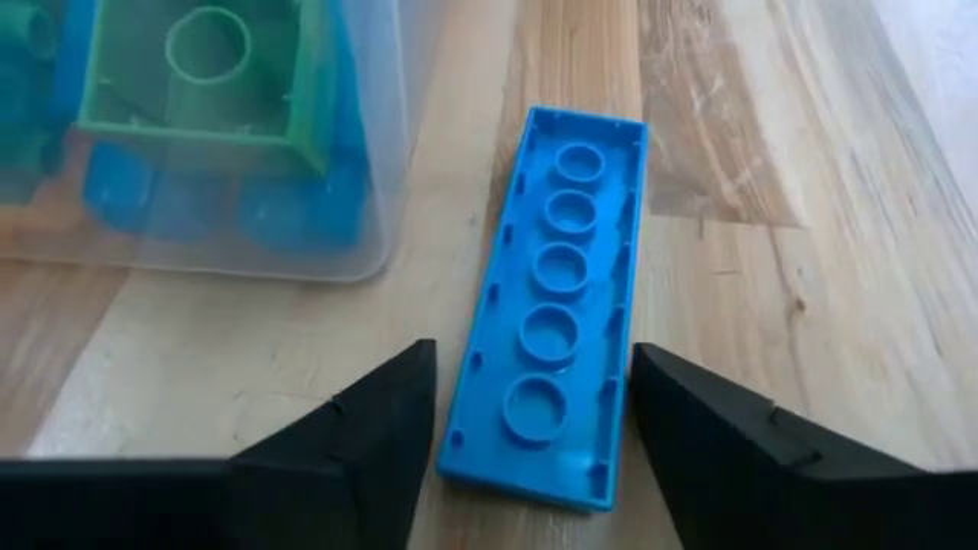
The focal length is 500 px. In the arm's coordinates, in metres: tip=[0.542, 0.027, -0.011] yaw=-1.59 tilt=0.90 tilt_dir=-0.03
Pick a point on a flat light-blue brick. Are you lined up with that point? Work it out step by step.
Flat light-blue brick: at (558, 291)
Spot straight below the gripper: (537, 361)
Offset right in the image ≈ 0.003 m
Offset up in the image ≈ 0.008 m
Image right, in the arm's axes = (cos(yaw), sin(yaw)) = (cos(-1.59), sin(-1.59)) = (-0.019, -1.000)
Image up, in the arm's axes = (-sin(yaw), cos(yaw)) = (1.000, -0.019)
Move = offset right × image right + offset up × image up = 0.003 × (-0.019, -1.000) + 0.008 × (1.000, -0.019) = (0.008, -0.003) m
New position = tip + move = (0.542, 0.027) + (0.008, -0.003) = (0.550, 0.024) m
Length of the move = √(0.008² + (-0.003)²) = 0.009 m
Lined up (within 0.02 m)? 0.009 < 0.02, so yes
